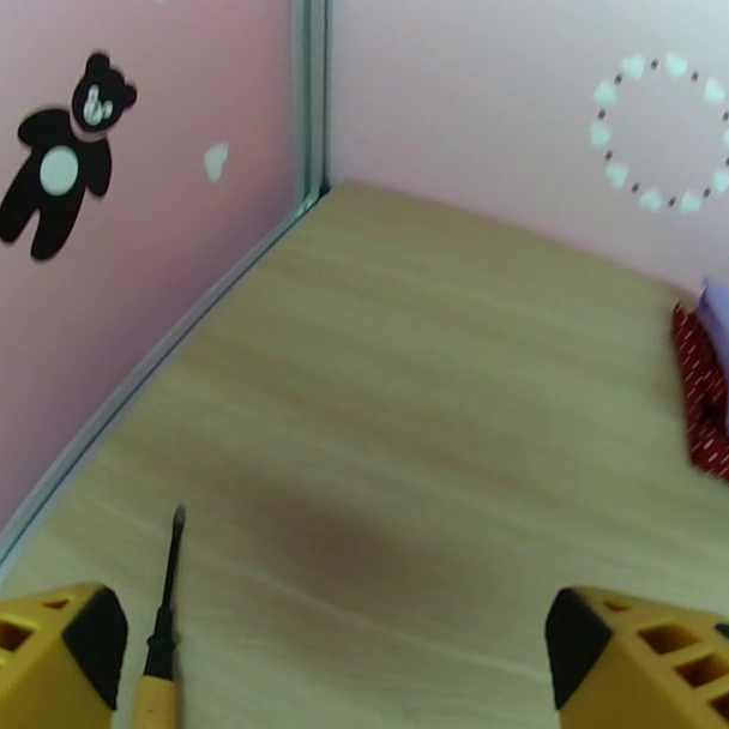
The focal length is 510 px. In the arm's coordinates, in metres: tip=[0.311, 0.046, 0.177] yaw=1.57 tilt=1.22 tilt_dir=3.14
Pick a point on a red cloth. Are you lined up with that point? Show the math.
Red cloth: at (722, 457)
Where the gripper would land if lowered straight down: (327, 697)
Error right in the picture ≈ 0.285 m
Error up in the picture ≈ 0.116 m
Picture right, in the arm's axes = (cos(yaw), sin(yaw)) = (cos(1.57), sin(1.57)) = (0.001, 1.000)
Picture up, in the arm's axes = (-sin(yaw), cos(yaw)) = (-1.000, 0.001)
Move = error right × picture right + error up × picture up = 0.285 × (0.001, 1.000) + 0.116 × (-1.000, 0.001) = (-0.116, 0.285) m
New position = tip + move = (0.311, 0.046) + (-0.116, 0.285) = (0.195, 0.331) m
Distance to move = √((-0.116)² + 0.285²) = 0.308 m
Lined up (within 0.02 m)? 0.308 ≥ 0.02, so no
